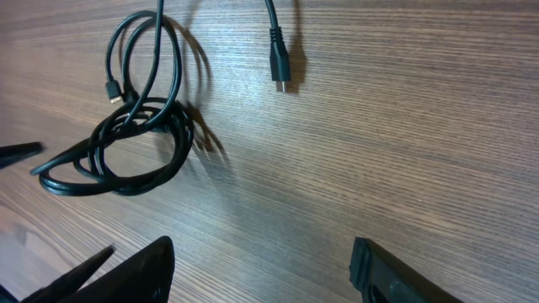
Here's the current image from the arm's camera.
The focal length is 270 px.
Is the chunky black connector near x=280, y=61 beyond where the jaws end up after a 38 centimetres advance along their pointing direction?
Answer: No.
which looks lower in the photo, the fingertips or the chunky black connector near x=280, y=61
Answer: The fingertips.
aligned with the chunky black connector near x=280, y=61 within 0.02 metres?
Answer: No.
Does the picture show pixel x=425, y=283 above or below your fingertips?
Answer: Below.
